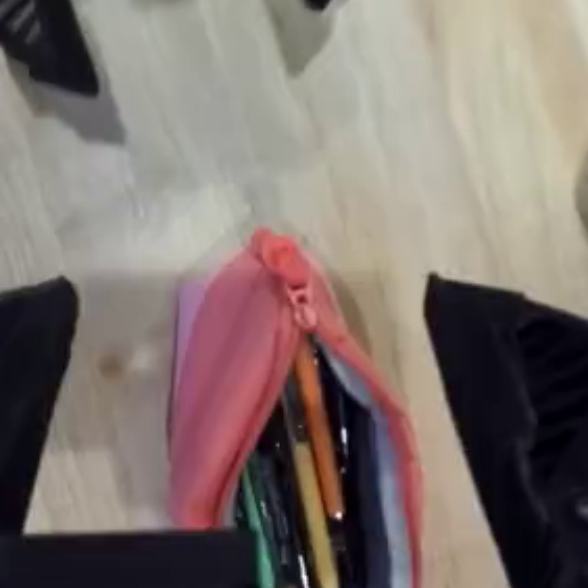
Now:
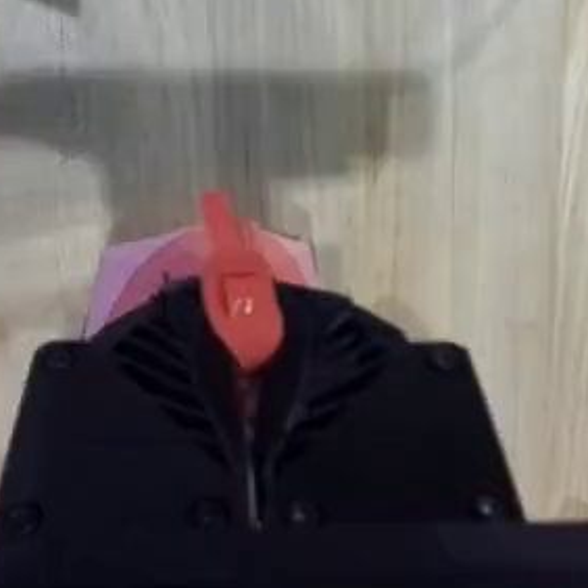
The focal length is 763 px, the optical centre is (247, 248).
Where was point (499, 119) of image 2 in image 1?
[416, 148]
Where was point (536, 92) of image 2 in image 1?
[436, 125]
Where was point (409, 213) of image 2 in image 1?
[374, 224]
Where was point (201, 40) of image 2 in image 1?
[206, 144]
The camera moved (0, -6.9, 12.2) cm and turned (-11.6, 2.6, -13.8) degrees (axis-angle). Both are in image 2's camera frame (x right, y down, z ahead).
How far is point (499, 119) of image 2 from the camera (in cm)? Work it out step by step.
Same point in image 1: (416, 148)
Lens distortion: small
Corrected for the turn = (416, 148) rotated by (11.6, -2.6, 13.8) degrees = (425, 29)
Disparity in y = 29 - 119 = -90 px
Pixels from centre = 29 - 248 = -219 px
Depth = (focal length · move down - pixels from centre · move ahead) / disparity = (763 · (-6.9) - (-219) · 12.2) / (-90) = (-5264.7 - (-2671.8)) / (-90) = -2592.9 / (-90) = 28.8 cm
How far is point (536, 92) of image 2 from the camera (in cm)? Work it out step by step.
Same point in image 1: (436, 125)
Lens distortion: small
Corrected for the turn = (436, 125) rotated by (11.6, -2.6, 13.8) degrees = (452, 10)
Disparity in x = 452 - 536 = -84 px
Pixels from centre = 452 - 247 = 205 px
Depth = (focal length · move right - pixels from centre · move ahead) / disparity = (763 · 0 - 205 · 12.2) / (-84) = (0 - 2501) / (-84) = -2501 / (-84) = 29.8 cm
